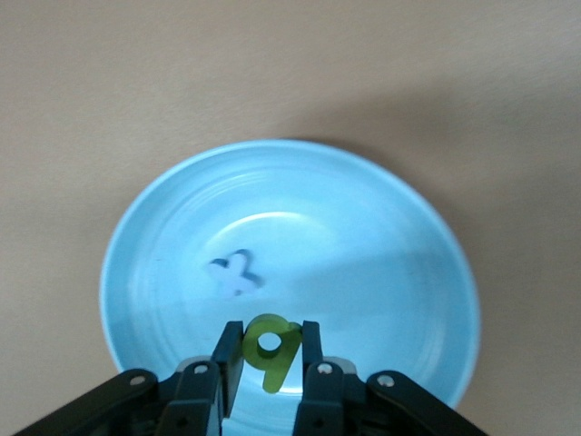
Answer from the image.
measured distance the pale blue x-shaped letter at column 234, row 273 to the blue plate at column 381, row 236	0.08 meters
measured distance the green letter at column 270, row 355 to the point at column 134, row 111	0.15 meters
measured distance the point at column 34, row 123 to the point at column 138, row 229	0.09 meters
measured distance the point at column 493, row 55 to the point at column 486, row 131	0.03 meters
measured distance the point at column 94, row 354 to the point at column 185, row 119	0.17 meters
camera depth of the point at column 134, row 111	0.19 meters
